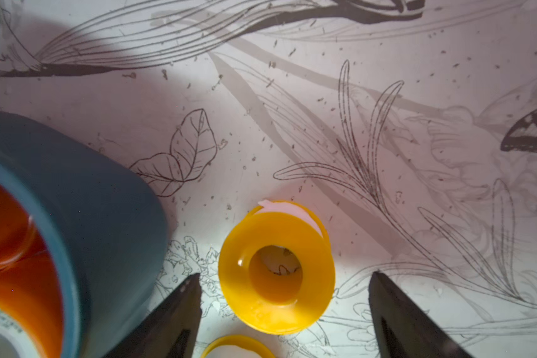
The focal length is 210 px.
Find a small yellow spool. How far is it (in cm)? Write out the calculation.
Pixel: (279, 305)
Opposite edges: (268, 212), (285, 334)
Apparent size = sqrt((285 - 268)^2 + (334 - 212)^2) = 123 px
Physical size: about 5.7 cm
Depth = focal length * physical size / apparent size = 210 * 5.7 / 123 = 9.7 cm
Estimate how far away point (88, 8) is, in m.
0.128
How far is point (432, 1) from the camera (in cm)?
10.8
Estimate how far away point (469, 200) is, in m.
0.113
